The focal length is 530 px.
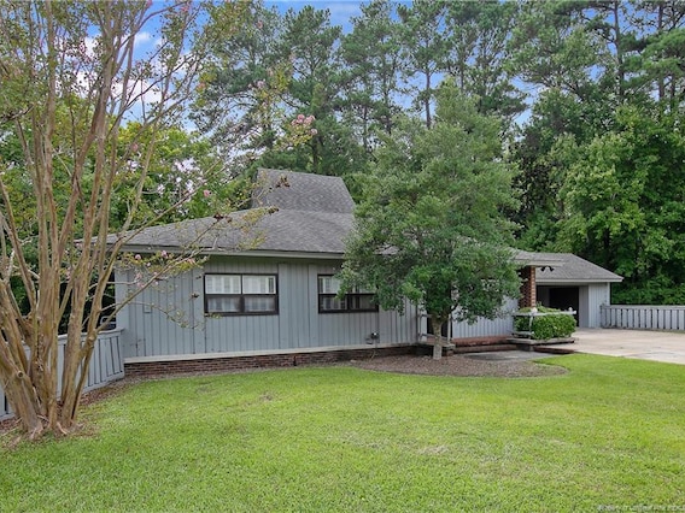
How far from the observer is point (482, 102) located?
31.7m

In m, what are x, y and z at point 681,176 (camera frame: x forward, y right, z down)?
(25.64, 16.36, -3.86)

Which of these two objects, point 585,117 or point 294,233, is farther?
point 585,117

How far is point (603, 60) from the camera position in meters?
29.0

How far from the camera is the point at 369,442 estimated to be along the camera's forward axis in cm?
526

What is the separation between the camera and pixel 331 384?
8.67m

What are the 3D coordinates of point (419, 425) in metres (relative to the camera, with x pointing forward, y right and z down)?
(5.88, 0.85, 1.87)

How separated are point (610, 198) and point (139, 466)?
2528 cm

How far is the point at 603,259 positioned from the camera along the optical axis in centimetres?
2686

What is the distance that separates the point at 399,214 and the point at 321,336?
3.36 metres

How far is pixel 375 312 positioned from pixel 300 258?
245 centimetres

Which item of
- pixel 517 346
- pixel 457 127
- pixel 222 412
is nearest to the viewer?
pixel 222 412

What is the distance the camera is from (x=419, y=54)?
32.4m

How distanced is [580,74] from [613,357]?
21.8 metres

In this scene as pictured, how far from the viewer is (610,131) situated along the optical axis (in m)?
26.8

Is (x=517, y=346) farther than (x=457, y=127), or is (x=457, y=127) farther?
(x=517, y=346)

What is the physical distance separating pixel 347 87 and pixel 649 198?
16942 millimetres

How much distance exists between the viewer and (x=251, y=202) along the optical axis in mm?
15797

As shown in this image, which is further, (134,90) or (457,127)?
(457,127)

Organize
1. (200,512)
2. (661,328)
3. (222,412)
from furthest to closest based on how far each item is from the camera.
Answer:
(661,328)
(222,412)
(200,512)

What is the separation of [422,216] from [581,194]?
17496 millimetres

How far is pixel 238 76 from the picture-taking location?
27.8 metres

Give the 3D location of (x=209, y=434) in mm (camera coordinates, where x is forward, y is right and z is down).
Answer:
(5715, -1431, 1911)
